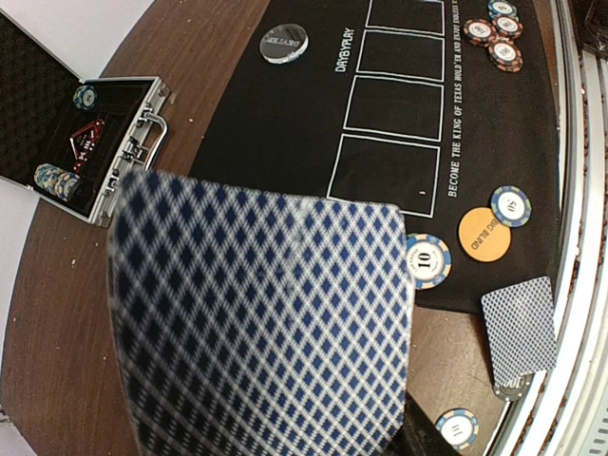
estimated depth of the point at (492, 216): 25cm.
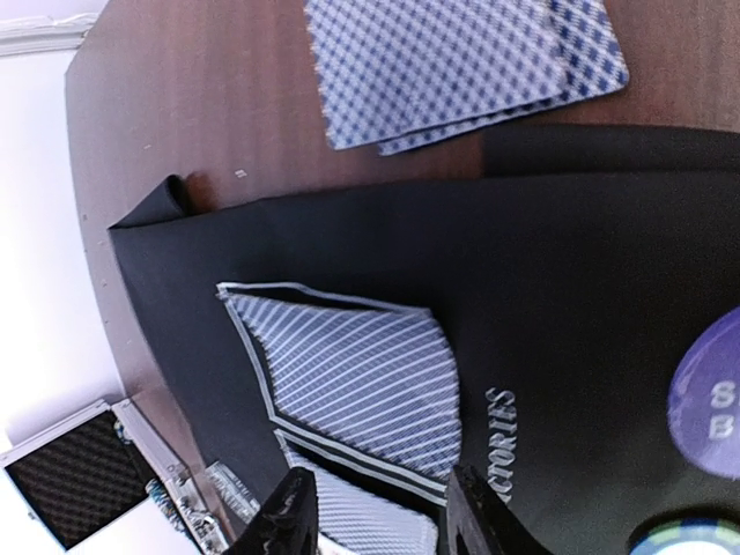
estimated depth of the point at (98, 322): 47cm.
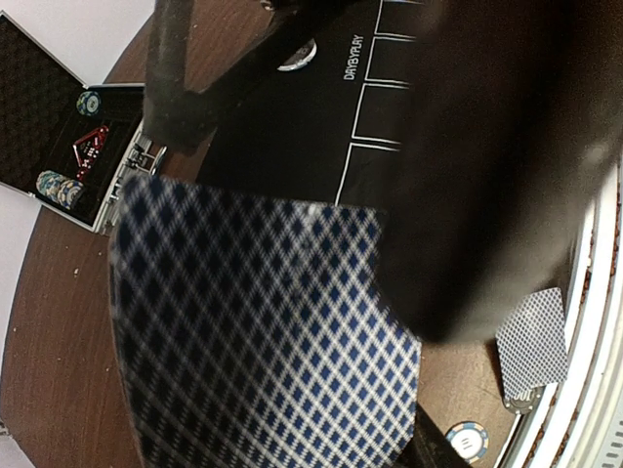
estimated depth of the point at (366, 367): 6cm.
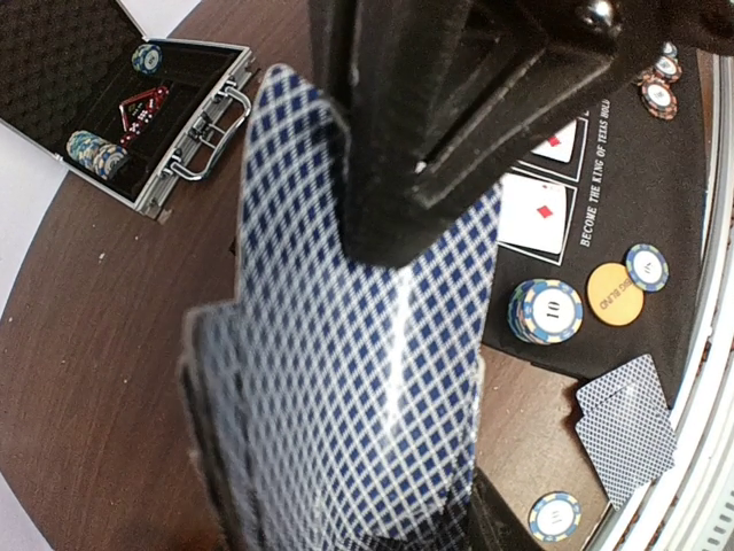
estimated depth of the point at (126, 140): 35cm.
